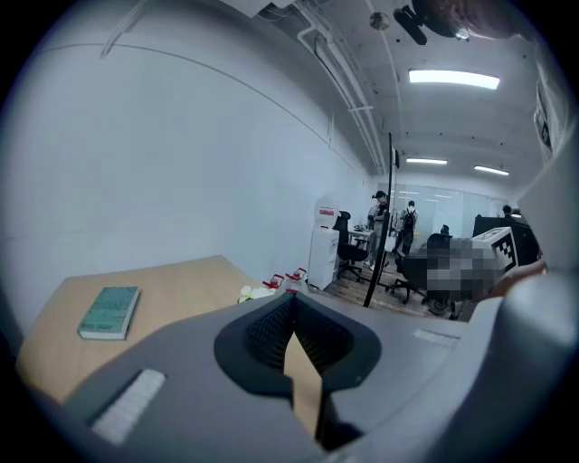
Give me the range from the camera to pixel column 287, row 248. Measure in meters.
1.43 meters.
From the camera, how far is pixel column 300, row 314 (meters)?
Looks like 0.10 meters.
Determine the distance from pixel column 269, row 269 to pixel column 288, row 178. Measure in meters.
roughly 0.90 meters
